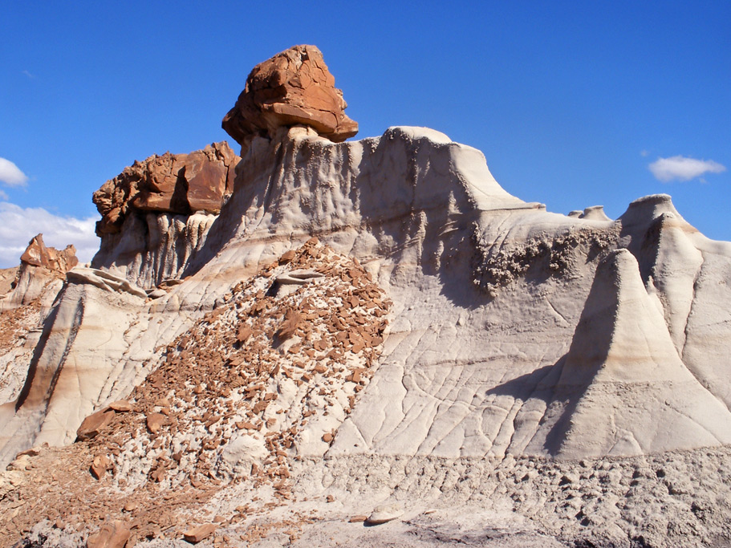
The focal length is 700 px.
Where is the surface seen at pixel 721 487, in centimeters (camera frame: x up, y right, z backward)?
(-168, 281, -545)

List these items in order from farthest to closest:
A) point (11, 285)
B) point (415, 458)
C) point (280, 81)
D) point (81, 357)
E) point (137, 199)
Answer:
point (11, 285), point (137, 199), point (280, 81), point (81, 357), point (415, 458)

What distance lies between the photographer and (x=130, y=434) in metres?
9.19

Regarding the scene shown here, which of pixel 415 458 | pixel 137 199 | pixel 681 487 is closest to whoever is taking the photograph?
pixel 681 487

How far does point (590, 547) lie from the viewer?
5252mm

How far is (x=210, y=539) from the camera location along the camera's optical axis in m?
6.41

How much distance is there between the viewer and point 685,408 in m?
6.13

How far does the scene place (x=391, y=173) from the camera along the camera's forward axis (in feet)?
38.5

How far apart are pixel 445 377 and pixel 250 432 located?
96.3 inches

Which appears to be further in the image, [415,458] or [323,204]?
[323,204]

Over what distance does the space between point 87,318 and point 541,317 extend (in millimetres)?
7199

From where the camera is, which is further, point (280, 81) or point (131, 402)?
point (280, 81)

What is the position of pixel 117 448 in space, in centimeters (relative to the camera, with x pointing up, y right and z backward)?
(-223, -318, -903)

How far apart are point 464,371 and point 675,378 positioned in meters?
2.72

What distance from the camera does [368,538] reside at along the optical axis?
5770 mm

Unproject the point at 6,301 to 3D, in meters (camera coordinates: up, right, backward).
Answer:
(-0.79, -10.45, -20.54)

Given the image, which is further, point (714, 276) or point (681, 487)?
point (714, 276)

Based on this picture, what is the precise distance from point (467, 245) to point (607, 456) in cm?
454

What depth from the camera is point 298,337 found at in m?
9.68

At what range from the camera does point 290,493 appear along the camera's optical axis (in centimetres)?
744

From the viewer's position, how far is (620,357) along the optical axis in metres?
6.59

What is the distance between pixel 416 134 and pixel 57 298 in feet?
24.2

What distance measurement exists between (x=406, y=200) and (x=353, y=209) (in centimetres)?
116
